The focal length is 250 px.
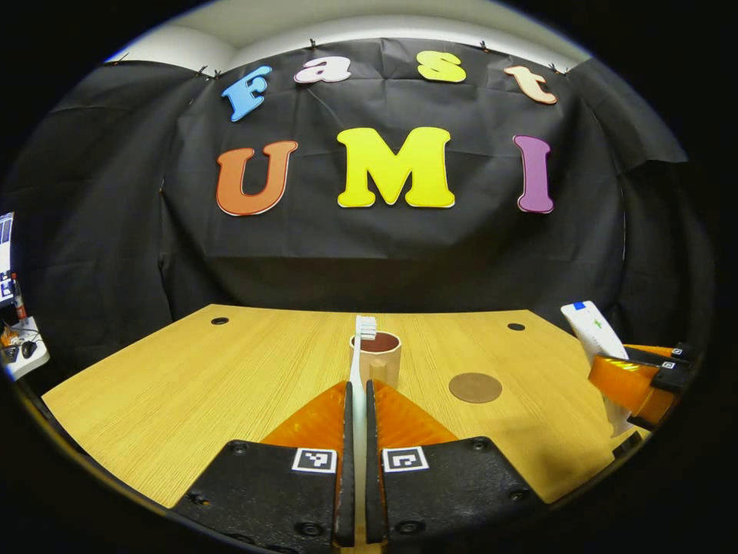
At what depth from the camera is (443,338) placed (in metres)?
0.526

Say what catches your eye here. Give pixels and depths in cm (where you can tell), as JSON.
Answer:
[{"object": "toothbrush", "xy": [356, 368]}, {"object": "coaster", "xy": [475, 387], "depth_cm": 33.7}]

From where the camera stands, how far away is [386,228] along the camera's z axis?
667 millimetres

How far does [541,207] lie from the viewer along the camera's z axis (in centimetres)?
61.9

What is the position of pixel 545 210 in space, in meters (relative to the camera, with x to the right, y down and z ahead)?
(0.569, -0.247, 0.616)

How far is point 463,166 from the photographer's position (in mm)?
625

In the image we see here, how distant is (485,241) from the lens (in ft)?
2.172

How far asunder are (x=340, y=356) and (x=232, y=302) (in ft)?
1.665

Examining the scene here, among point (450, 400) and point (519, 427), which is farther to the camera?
point (450, 400)

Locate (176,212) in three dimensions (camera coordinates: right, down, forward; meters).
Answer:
(-0.681, -0.269, 0.649)

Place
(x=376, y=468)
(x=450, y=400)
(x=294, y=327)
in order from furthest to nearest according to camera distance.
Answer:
(x=294, y=327) → (x=450, y=400) → (x=376, y=468)

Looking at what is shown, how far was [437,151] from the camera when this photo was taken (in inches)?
24.43

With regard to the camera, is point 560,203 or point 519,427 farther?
point 560,203

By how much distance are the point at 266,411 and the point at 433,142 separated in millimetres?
823

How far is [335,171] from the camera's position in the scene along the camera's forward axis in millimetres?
655

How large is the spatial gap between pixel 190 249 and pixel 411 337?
2.625 feet

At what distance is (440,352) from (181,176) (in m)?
1.023

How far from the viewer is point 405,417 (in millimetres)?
102
